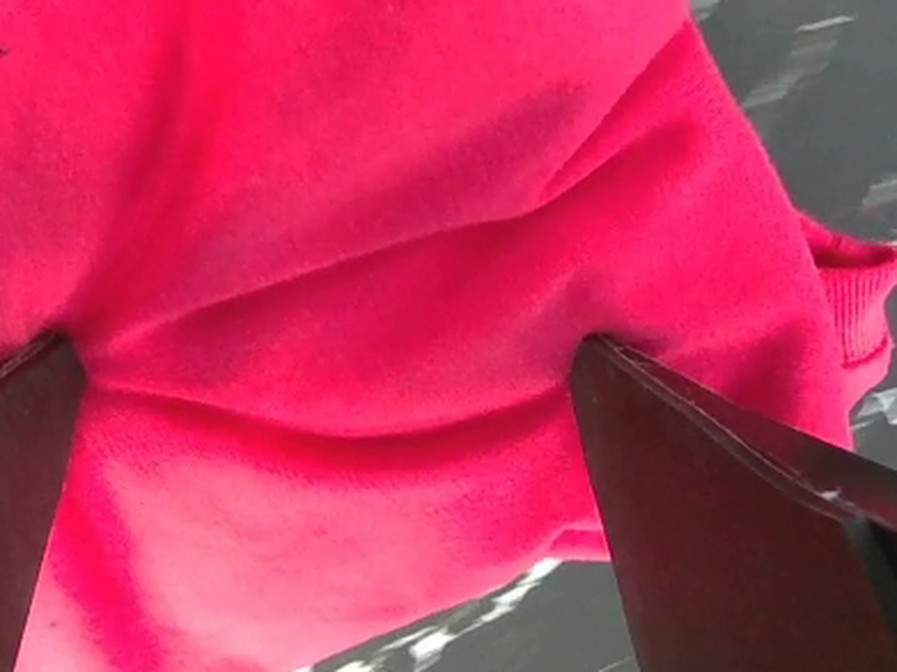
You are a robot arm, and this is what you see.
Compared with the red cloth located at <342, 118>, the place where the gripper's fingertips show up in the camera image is lower.
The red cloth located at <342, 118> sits 4 cm from the gripper's fingertips.
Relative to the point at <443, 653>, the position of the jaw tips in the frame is higher.
